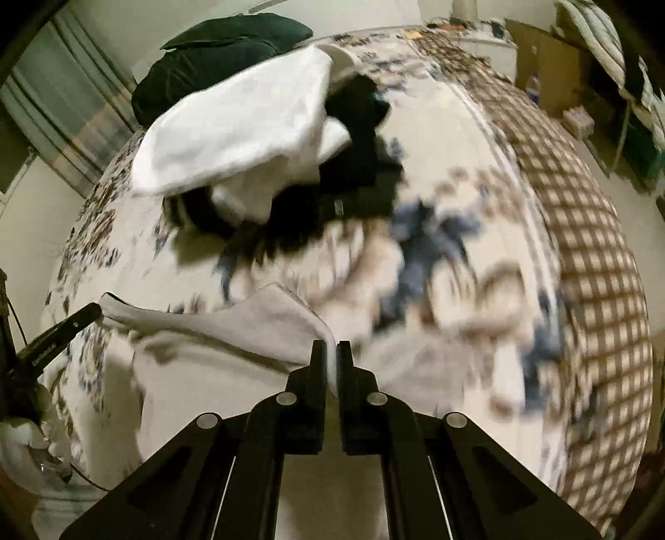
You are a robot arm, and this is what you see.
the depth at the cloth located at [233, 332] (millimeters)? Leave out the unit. 193
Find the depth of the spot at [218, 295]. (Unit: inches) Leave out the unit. 11.5
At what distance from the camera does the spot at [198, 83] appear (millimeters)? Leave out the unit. 663
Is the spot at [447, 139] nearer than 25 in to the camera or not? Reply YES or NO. YES
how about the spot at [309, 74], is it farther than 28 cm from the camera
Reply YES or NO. NO
